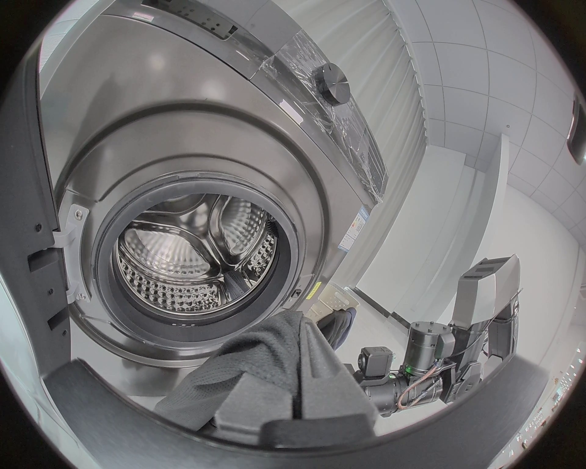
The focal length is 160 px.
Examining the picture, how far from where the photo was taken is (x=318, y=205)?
0.258 metres

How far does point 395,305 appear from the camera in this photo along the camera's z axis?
6.150 ft

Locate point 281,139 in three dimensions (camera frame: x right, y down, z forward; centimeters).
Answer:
(-1.3, -11.1, 17.0)

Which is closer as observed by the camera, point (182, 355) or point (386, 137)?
point (182, 355)

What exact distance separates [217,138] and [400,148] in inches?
77.07

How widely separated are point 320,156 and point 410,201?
2.600 meters

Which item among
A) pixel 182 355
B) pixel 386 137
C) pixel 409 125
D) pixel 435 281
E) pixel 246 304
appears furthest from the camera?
pixel 435 281

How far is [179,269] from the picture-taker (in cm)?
42.6

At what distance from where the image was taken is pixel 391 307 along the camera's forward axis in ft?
6.237

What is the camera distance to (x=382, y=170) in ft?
1.047

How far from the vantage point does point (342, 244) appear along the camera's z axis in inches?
13.70

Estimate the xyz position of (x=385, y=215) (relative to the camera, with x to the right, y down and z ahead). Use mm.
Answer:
(1161, -233, 1810)

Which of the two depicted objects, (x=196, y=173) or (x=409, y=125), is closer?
(x=196, y=173)

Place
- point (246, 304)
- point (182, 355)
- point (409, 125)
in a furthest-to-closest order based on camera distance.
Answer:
point (409, 125)
point (246, 304)
point (182, 355)

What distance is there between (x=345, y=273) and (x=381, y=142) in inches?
57.44

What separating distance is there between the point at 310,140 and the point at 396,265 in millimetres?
2403

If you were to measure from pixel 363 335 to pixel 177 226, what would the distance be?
154.4 centimetres

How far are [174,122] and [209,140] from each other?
39 mm

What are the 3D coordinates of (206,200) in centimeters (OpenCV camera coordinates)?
(-23.7, -9.2, 39.7)

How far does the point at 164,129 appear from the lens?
102 millimetres

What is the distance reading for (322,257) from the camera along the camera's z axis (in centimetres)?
32.9

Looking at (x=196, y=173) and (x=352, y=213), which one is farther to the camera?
(x=352, y=213)

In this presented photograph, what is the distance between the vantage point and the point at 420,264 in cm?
182.1
